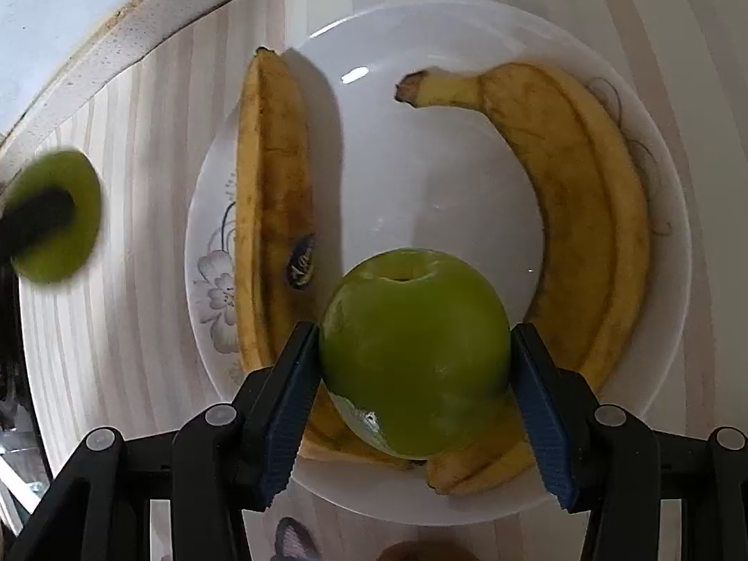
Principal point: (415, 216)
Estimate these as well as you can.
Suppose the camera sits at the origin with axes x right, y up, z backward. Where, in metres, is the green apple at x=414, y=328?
(0.000, -0.025, -0.100)

